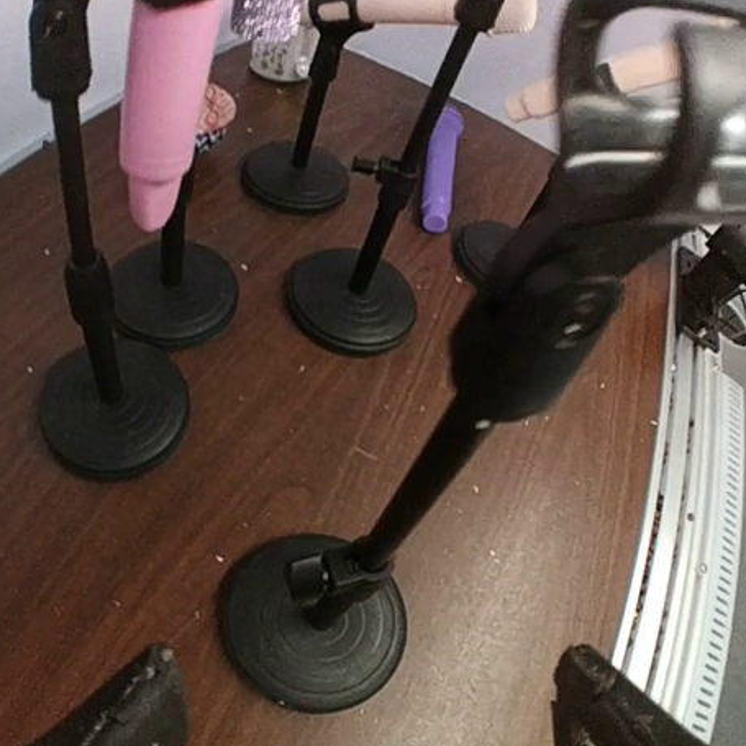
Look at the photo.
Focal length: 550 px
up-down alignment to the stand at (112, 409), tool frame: 64 mm down
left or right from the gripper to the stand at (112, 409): Left
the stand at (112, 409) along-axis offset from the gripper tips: 243 mm
